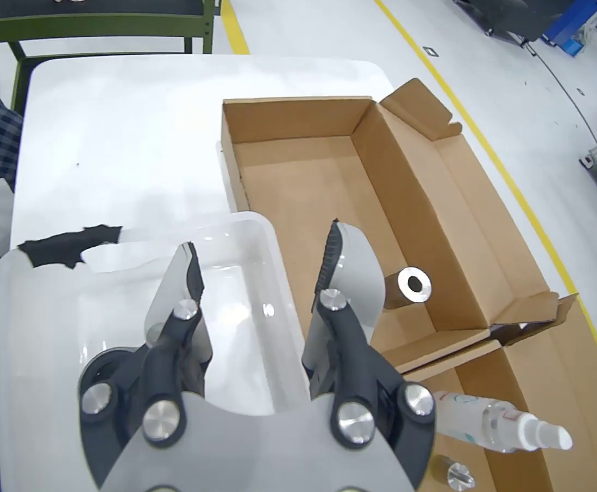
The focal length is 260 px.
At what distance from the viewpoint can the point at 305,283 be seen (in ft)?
1.004

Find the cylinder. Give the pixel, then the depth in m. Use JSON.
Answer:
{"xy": [410, 287], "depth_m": 0.299}

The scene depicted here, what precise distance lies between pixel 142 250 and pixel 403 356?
26.3 centimetres

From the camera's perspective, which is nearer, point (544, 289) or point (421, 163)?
point (421, 163)

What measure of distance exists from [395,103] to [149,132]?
0.345m

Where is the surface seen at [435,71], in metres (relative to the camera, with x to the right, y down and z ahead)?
(1.002, -1.281, 1.939)

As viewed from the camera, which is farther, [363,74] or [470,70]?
[470,70]

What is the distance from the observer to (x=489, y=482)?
11.22 inches

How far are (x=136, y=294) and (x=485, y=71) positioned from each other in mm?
3099

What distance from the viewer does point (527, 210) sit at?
1.616 meters

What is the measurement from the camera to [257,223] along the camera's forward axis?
8.44 inches

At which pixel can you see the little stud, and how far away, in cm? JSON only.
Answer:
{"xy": [452, 473], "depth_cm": 23.4}

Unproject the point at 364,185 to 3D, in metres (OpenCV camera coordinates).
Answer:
(0.091, -0.086, 0.387)

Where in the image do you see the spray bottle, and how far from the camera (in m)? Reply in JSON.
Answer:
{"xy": [480, 415], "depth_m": 0.218}

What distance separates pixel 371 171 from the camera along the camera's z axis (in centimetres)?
38.9

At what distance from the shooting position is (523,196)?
5.480 ft

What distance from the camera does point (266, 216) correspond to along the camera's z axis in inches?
12.69

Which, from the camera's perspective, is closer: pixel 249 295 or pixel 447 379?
pixel 249 295

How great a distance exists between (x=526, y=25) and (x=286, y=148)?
157.67 inches

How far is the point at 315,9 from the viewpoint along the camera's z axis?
179.0 centimetres
